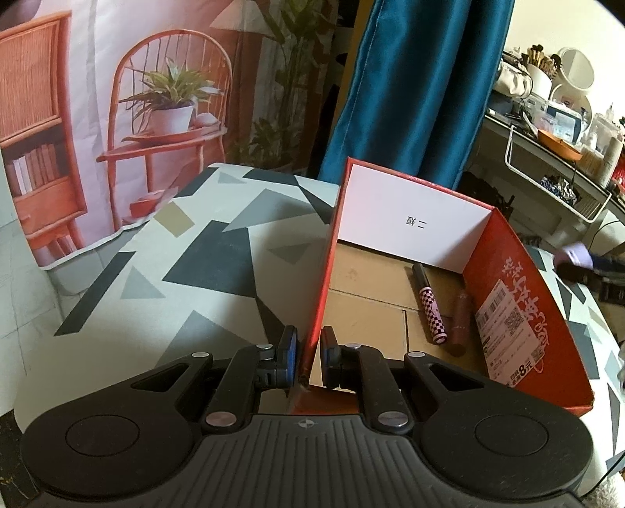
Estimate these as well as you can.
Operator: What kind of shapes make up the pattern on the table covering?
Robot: The pattern is made of angular geometric shapes such as triangles and four-sided patches.
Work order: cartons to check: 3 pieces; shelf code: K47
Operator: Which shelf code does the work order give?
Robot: The work order gives shelf code K47.
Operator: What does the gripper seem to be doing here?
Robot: It seems to be putting slim items into an open container or taking them out, though which of the two isn't clear.
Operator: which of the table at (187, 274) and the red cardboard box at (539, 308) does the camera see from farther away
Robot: the table
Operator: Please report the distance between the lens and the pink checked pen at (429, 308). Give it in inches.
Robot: 11.9 in
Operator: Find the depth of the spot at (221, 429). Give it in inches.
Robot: 2.2 in
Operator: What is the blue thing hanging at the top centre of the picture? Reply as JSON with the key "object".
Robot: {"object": "curtain"}
